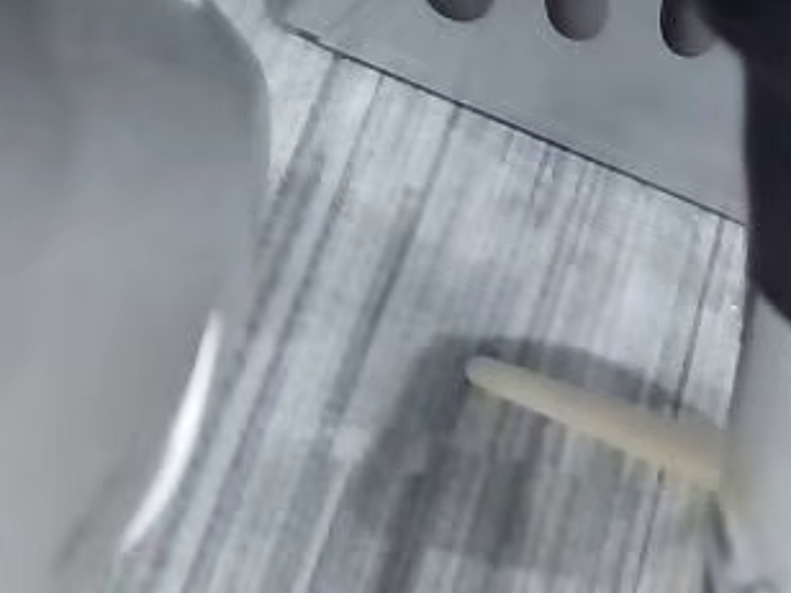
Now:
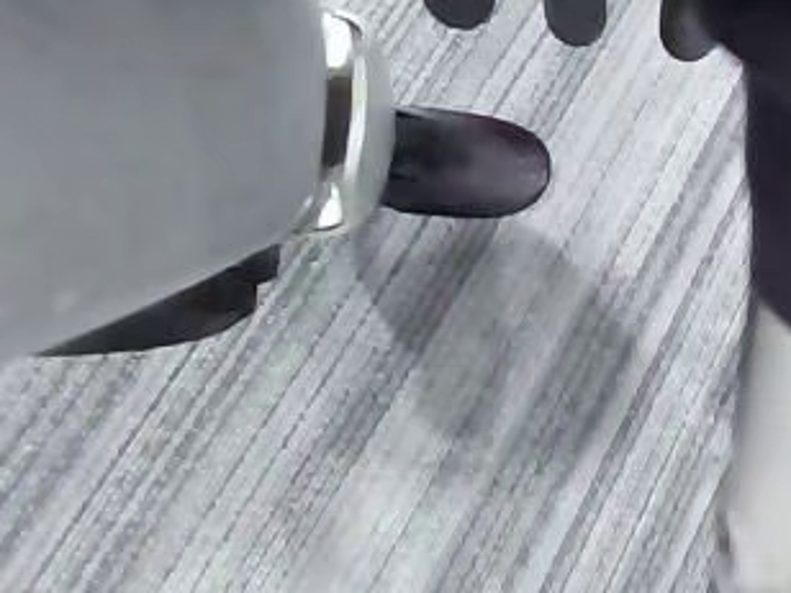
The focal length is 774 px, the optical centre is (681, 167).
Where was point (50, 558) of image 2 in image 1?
out of view
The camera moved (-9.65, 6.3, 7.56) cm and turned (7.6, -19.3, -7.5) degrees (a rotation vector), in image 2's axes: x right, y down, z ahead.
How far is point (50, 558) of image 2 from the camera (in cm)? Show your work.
In image 1: out of view, so can't triangulate
Depth by eye ≈ 44.2 cm
